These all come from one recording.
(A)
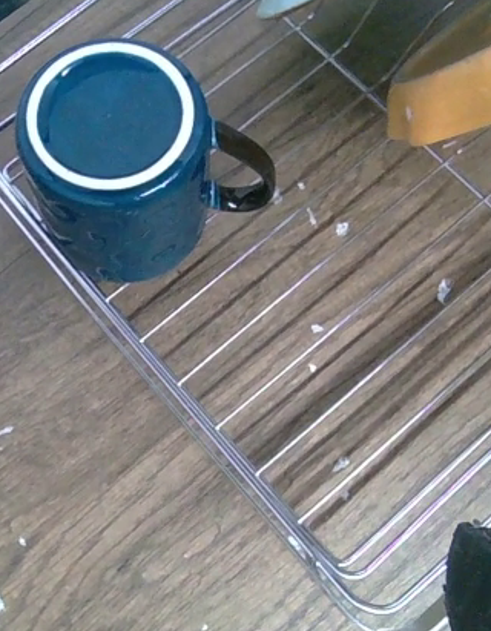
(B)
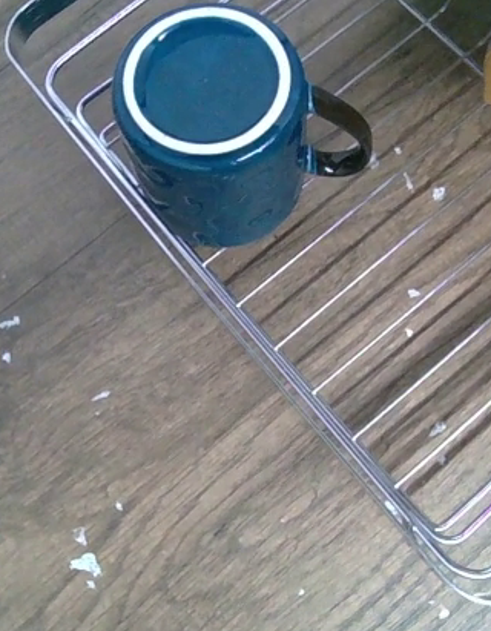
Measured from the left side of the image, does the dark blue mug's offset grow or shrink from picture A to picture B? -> grow
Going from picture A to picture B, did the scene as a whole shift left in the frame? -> no
